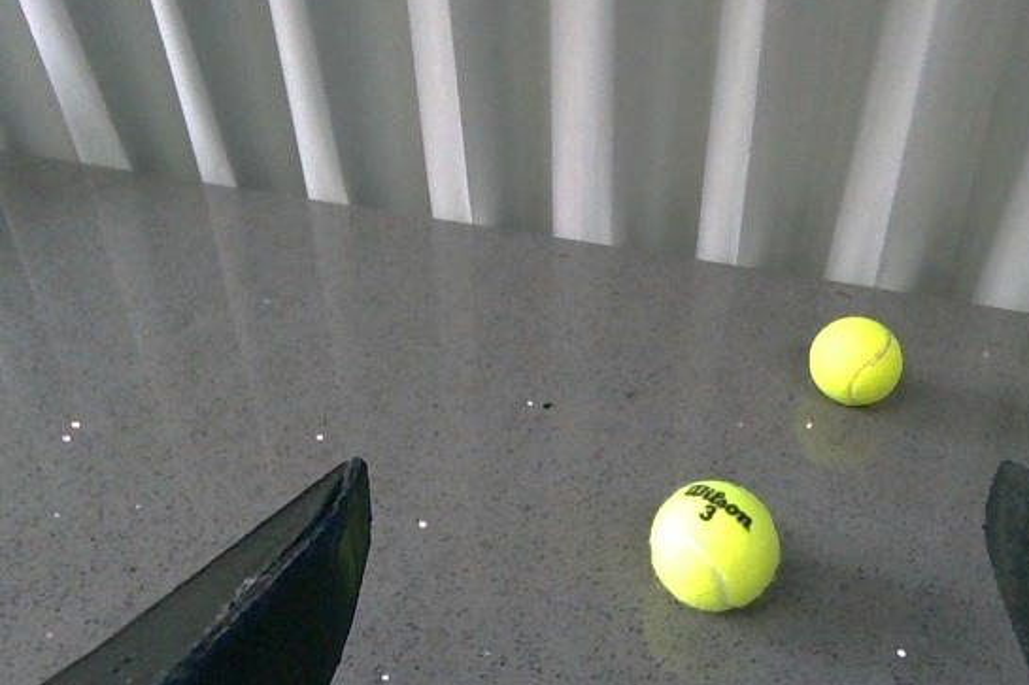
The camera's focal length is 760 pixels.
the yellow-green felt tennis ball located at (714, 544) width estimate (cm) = 6.5
